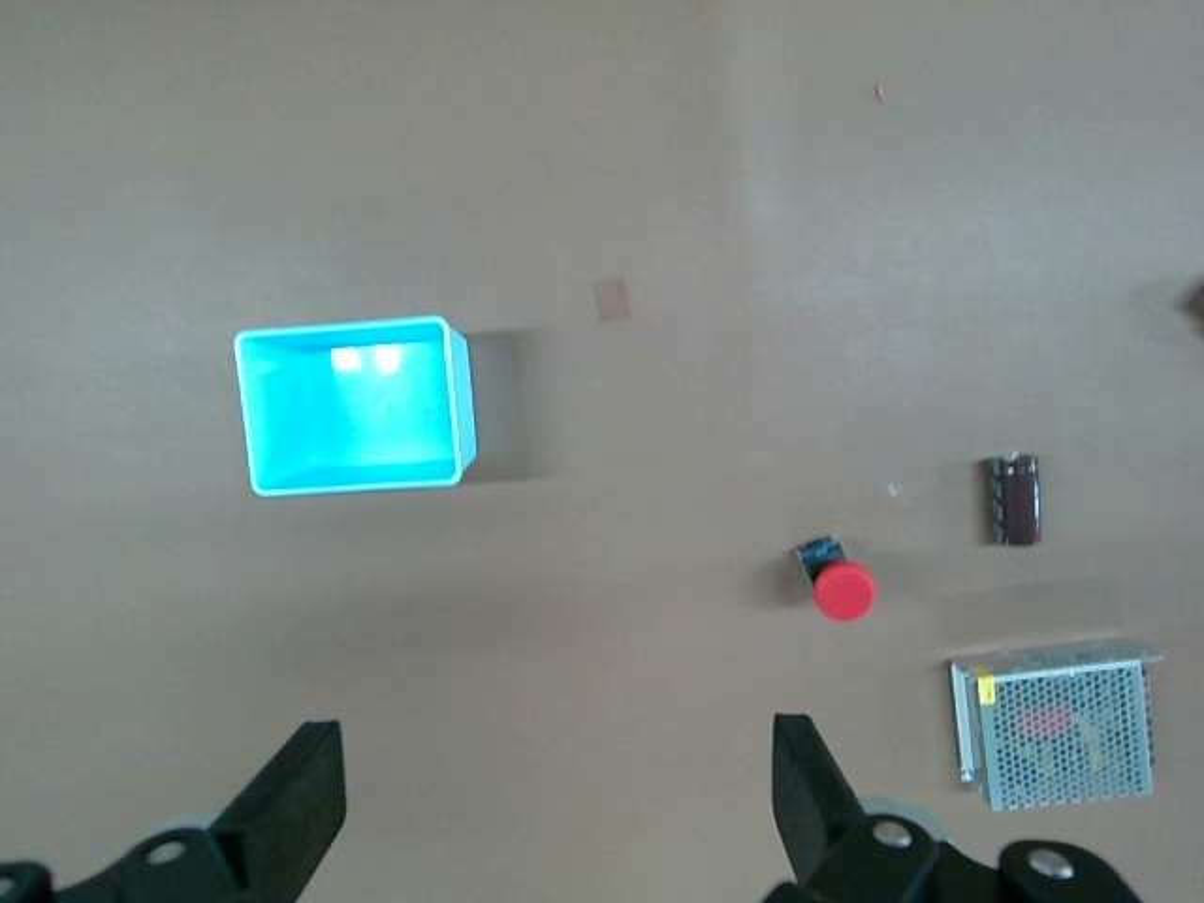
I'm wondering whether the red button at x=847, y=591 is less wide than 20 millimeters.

Nope.

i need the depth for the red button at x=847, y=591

I'd say 0.463 meters.

